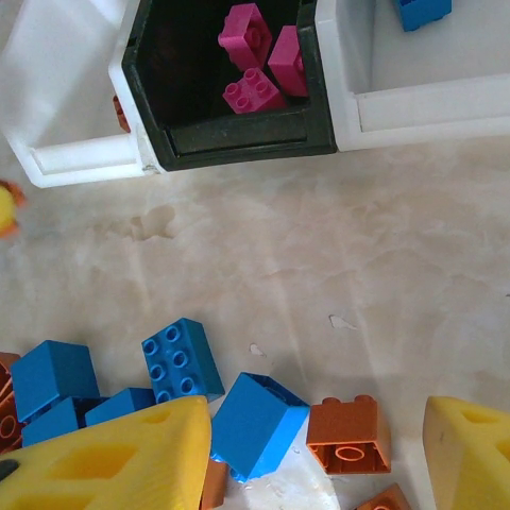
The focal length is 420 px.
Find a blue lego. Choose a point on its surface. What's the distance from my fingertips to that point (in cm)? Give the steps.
Where the fingertips would meet: at (317, 417), depth ≈ 9.3 cm
Blue lego: at (258, 420), depth ≈ 19.6 cm
Forward = object depth - fingertip depth = 19.6 - 9.3 = 10.3 cm
Right of the fingertips ≈ -2.7 cm
Down from the fingertips ≈ 4.0 cm
Straight-line distance = sqrt(forward^2 + right^2 + down^2) = sqrt(10.3^2 + (-2.7)^2 + 4.0^2) = 11.4 cm
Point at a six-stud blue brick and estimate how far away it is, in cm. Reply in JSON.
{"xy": [419, 18], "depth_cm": 26.5}
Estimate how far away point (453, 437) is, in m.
0.076
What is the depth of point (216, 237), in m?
0.280
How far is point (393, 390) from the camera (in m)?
0.211
